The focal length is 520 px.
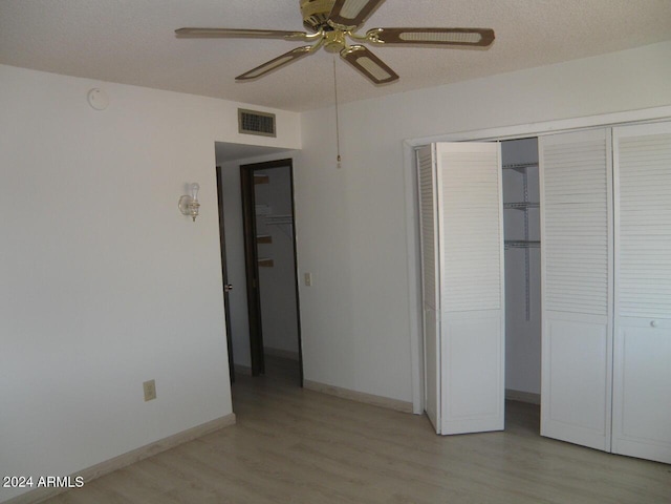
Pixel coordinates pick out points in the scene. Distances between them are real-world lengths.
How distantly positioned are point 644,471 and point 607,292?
1.02 m

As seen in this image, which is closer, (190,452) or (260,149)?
(190,452)

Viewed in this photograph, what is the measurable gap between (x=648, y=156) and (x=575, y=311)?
99cm

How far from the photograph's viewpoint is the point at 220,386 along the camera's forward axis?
3.88 metres

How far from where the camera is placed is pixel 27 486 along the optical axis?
9.34 ft

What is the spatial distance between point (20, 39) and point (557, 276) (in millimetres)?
3201

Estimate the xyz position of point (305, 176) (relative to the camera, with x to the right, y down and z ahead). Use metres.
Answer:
(-0.26, -0.65, 4.49)

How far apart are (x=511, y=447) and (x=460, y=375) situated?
21.1 inches

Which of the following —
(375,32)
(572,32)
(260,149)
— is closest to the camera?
(375,32)

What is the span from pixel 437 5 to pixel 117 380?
2.80 meters

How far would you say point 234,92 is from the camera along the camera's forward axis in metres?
3.64

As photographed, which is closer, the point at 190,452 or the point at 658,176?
the point at 658,176

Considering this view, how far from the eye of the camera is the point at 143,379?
3389 mm

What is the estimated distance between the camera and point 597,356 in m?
3.14

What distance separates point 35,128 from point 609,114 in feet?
10.8

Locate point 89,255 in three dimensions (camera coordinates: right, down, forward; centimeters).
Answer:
(-149, 2, 312)

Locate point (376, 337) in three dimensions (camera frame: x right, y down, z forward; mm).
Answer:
(333, 686, 4141)

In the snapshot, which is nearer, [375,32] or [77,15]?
[375,32]

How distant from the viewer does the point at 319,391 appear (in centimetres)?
457

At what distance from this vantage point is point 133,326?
3.34 metres

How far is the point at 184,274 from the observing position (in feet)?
11.9

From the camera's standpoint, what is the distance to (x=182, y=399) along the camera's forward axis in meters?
3.63

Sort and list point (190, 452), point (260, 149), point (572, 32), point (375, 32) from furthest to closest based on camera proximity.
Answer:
1. point (260, 149)
2. point (190, 452)
3. point (572, 32)
4. point (375, 32)
